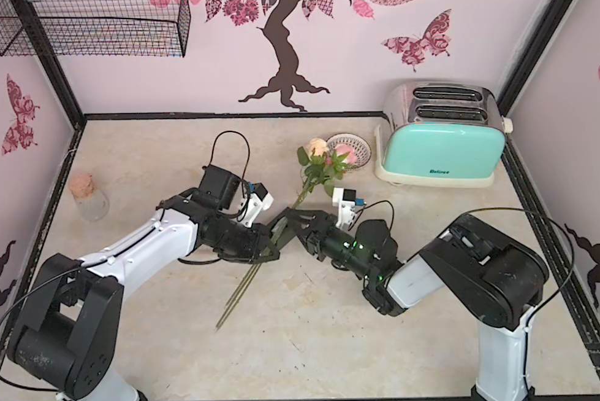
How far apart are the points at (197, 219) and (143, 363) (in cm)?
37.9
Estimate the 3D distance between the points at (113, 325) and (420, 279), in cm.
42.8
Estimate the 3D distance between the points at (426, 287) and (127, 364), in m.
0.564
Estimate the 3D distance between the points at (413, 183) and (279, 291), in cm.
42.1
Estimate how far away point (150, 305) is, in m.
0.910
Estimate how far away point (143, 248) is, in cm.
54.6
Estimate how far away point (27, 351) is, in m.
0.459
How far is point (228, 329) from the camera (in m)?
0.877
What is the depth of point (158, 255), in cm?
56.4
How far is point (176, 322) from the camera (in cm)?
87.7
